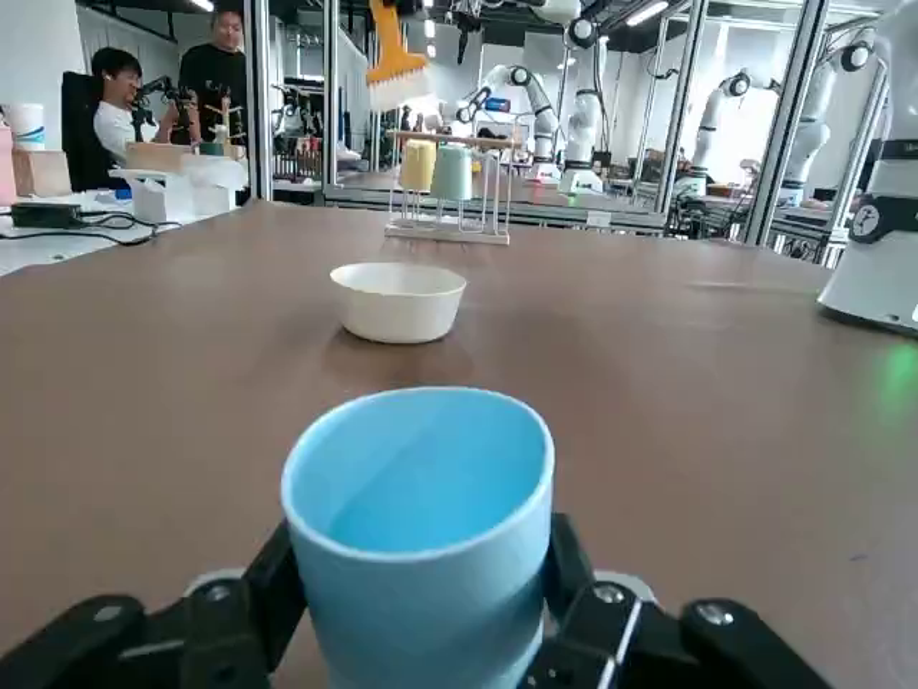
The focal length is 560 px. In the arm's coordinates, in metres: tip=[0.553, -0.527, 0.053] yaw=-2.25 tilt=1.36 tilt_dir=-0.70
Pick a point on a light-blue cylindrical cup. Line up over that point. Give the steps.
Light-blue cylindrical cup: at (416, 491)
Where the gripper would land: (423, 681)
Offset right in the image ≈ -0.006 m
Offset up in the image ≈ 0.022 m
Image right, in the arm's axes = (cos(yaw), sin(yaw)) = (cos(-2.25), sin(-2.25)) = (-0.628, -0.778)
Image up, in the arm's axes = (-sin(yaw), cos(yaw)) = (0.778, -0.628)
Move = offset right · image right + offset up · image up = -0.006 · (-0.628, -0.778) + 0.022 · (0.778, -0.628) = (0.021, -0.009) m
Goal = tip + move = (0.553, -0.527) + (0.021, -0.009) = (0.574, -0.536) m
Distance to move = √(0.021² + (-0.009)²) = 0.023 m
Already lined up (within 0.02 m)? 0.023 ≥ 0.02, so no
